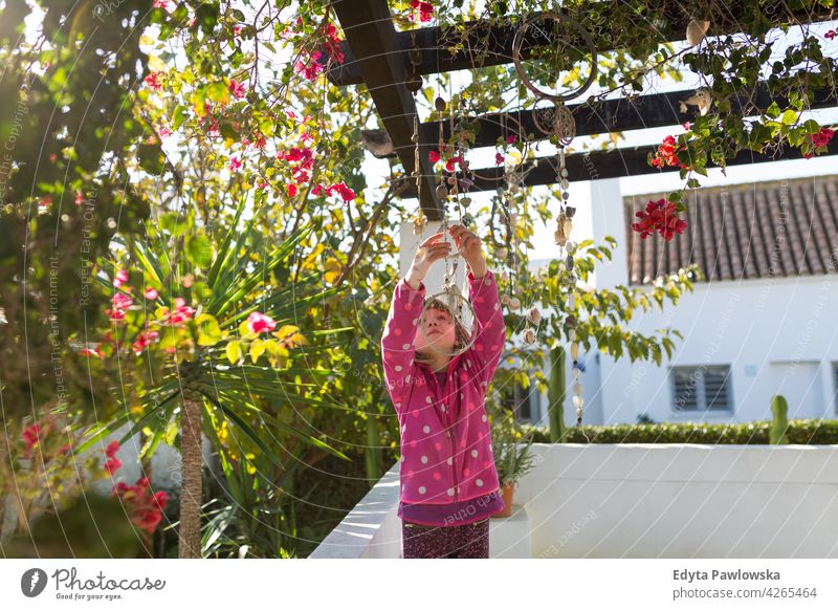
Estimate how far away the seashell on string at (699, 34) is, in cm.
112.2
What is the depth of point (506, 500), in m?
2.350
